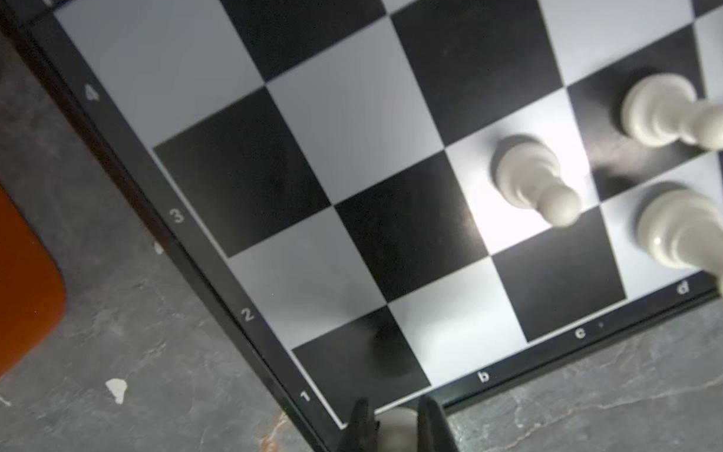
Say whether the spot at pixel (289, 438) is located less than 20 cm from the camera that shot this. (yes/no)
Yes.

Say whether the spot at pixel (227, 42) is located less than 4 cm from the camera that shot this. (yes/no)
No.

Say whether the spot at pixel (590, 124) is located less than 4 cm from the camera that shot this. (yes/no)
No.

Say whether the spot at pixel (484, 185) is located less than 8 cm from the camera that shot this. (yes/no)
No.

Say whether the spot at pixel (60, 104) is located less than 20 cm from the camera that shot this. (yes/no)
Yes.

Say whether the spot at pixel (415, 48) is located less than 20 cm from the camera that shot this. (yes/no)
Yes.

